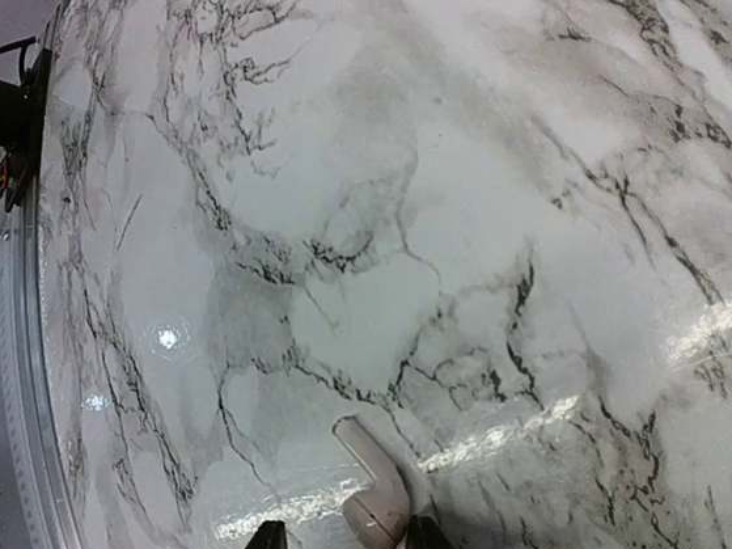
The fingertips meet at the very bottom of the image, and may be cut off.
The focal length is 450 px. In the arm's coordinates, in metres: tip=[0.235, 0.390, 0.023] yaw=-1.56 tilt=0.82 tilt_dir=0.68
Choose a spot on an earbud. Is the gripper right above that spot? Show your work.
Earbud: at (376, 511)
Going straight down, the gripper lands at: (364, 532)
Offset right in the picture ≈ 0.002 m
Offset up in the picture ≈ 0.006 m
Picture right, in the arm's axes = (cos(yaw), sin(yaw)) = (cos(-1.56), sin(-1.56)) = (0.011, -1.000)
Picture up, in the arm's axes = (-sin(yaw), cos(yaw)) = (1.000, 0.011)
Move = offset right × picture right + offset up × picture up = 0.002 × (0.011, -1.000) + 0.006 × (1.000, 0.011) = (0.006, -0.002) m
Target = tip + move = (0.235, 0.390) + (0.006, -0.002) = (0.241, 0.388) m
Length of the move = √(0.006² + (-0.002)²) = 0.006 m
Lined up (within 0.02 m)? 0.006 < 0.02, so yes
